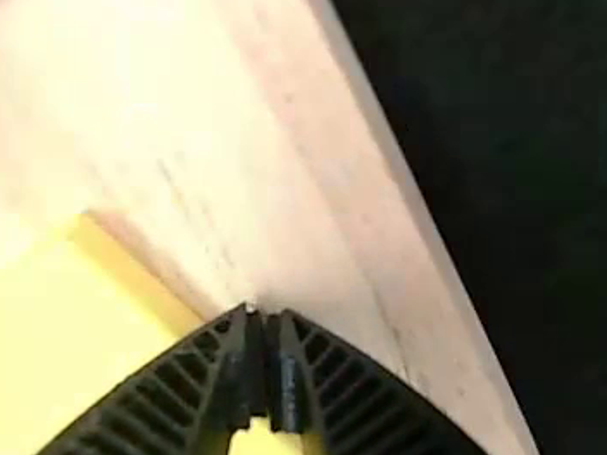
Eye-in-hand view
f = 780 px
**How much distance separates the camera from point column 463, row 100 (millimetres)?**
Close to 99 mm.

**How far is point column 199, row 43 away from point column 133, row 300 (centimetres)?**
About 4.0 cm apart.

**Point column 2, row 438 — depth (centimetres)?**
About 13.9 cm from the camera.

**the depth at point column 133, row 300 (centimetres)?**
The camera is 11.6 cm from point column 133, row 300.

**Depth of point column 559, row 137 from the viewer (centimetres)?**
About 9.9 cm from the camera.

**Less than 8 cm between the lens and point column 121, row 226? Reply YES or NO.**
NO

